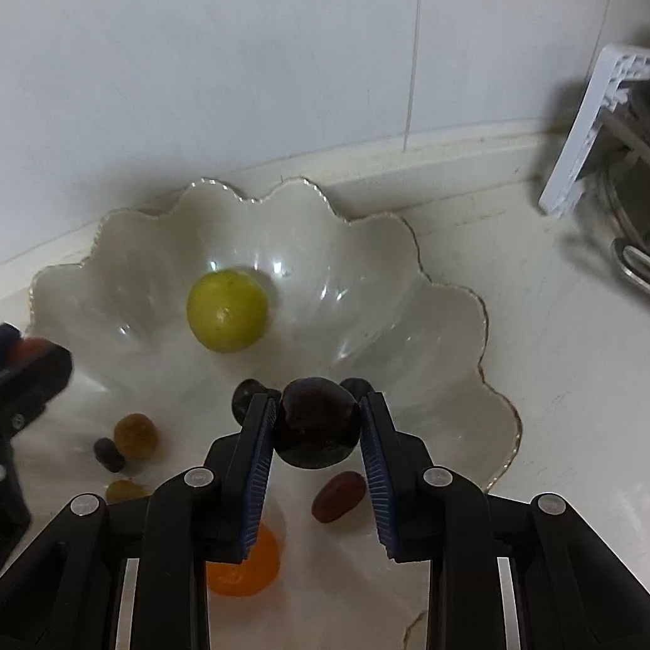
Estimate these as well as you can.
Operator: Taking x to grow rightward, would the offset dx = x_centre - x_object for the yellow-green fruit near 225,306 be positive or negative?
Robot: positive
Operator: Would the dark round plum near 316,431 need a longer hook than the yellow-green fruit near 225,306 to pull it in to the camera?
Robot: no
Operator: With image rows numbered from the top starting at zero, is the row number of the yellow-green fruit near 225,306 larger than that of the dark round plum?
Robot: no
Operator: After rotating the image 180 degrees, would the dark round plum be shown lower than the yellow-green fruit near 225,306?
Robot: no
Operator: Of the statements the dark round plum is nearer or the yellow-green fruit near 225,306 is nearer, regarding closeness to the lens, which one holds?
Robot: the dark round plum is nearer
